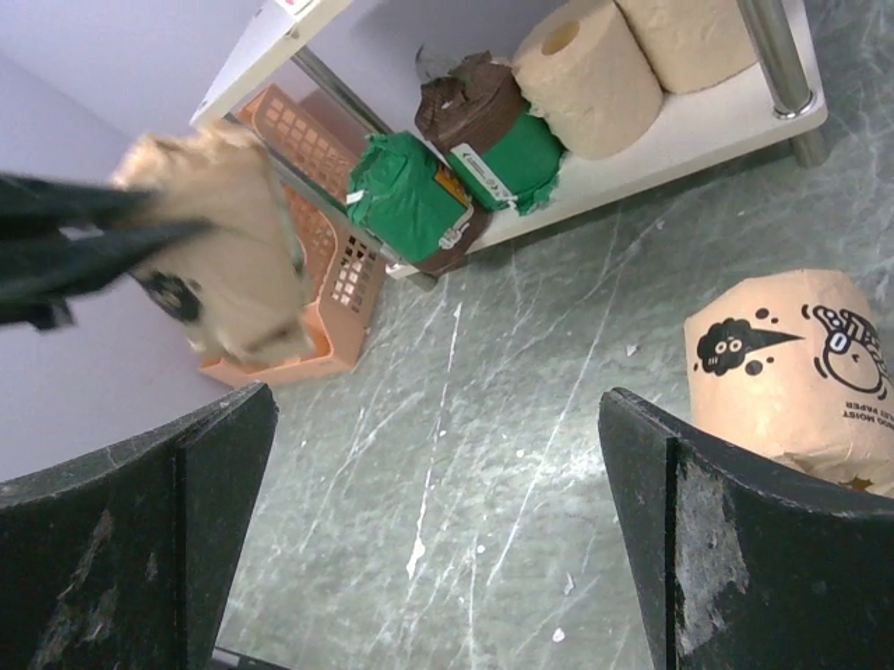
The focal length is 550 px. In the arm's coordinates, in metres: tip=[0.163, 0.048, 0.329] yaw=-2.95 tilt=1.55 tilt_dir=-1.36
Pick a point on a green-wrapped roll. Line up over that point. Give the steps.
Green-wrapped roll: pixel (412, 196)
Spot straight below the gripper: (782, 595)
Gap right in the picture ≈ -0.185 m
Gap up in the picture ≈ 0.378 m
Picture right, in the arm's axes = (cos(yaw), sin(yaw)) = (cos(-2.95), sin(-2.95)) = (-0.982, -0.190)
Picture up, in the arm's axes = (-sin(yaw), cos(yaw)) = (0.190, -0.982)
Move = gap right × picture right + gap up × picture up = -0.185 × (-0.982, -0.190) + 0.378 × (0.190, -0.982) = (0.253, -0.336) m
Goal = tip + move = (0.163, 0.048) + (0.253, -0.336) = (0.416, -0.288) m
Length of the move = √(0.253² + (-0.336)²) = 0.421 m
Lined up already (within 0.02 m)? 0.421 ≥ 0.02, so no
